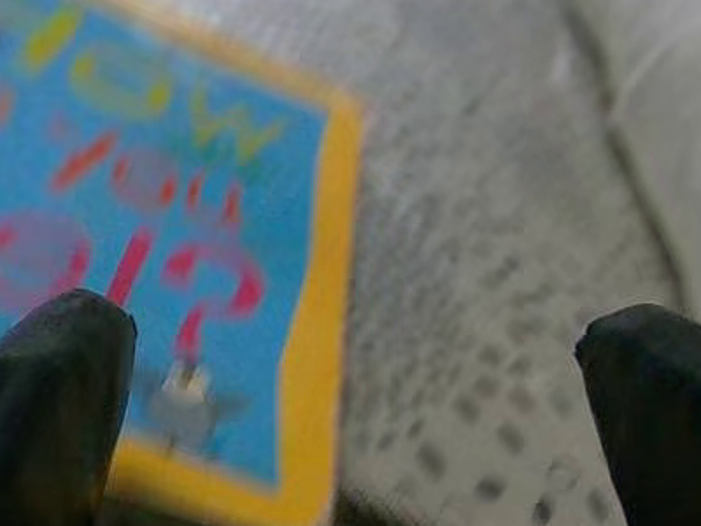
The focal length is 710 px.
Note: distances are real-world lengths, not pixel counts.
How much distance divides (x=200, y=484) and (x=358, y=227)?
118mm

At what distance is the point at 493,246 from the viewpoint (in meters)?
0.27

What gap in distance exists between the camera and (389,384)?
18.8cm

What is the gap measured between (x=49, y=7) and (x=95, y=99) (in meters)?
0.05

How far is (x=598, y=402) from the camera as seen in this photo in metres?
0.10

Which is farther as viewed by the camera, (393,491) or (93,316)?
(393,491)

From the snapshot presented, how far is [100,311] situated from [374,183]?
0.18m

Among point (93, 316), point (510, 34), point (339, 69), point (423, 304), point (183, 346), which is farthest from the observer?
point (510, 34)

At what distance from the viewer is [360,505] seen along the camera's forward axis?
15.5 cm

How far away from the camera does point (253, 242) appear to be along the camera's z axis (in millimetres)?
189

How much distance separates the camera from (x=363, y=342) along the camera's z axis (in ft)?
0.64

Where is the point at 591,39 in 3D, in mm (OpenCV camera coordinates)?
(190, -176, 588)

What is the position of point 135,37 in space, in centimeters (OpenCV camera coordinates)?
(-7.4, -7.7, 24.3)

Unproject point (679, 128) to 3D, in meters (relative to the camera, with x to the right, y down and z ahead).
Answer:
(0.158, -0.064, 0.359)

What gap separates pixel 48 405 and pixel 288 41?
11.18 inches

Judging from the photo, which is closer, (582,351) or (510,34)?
(582,351)

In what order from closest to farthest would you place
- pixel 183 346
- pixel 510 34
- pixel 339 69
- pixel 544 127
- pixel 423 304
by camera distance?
1. pixel 183 346
2. pixel 423 304
3. pixel 339 69
4. pixel 544 127
5. pixel 510 34

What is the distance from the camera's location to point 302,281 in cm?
18.9

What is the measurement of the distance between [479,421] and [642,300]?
0.14 metres

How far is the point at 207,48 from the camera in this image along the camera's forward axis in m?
0.26

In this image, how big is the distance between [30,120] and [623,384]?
0.521ft

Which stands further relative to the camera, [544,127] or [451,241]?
[544,127]

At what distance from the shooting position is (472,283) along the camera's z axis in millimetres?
246
